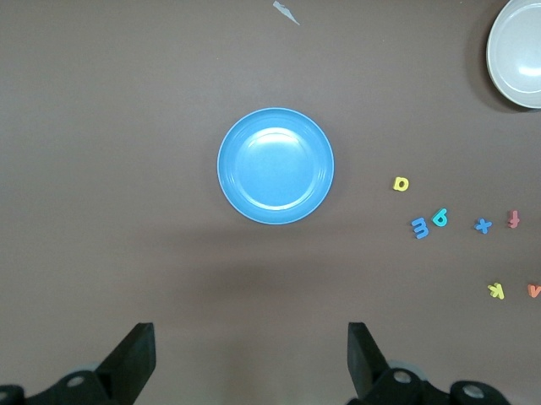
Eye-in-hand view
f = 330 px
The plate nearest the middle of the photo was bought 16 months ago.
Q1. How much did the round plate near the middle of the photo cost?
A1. Can't tell from the photo

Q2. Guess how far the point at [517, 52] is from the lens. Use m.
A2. 0.552

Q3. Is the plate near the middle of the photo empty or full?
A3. Empty

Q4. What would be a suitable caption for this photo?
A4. Plates and small colourful letter-like pieces lie on a plain surface in front of a robot gripper.

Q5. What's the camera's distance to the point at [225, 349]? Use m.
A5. 0.625

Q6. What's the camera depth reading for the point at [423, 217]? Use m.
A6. 0.602

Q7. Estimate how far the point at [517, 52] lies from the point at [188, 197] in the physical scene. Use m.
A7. 0.617

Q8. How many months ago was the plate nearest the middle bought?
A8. It was bought 16 months ago.

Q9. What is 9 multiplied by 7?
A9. 63

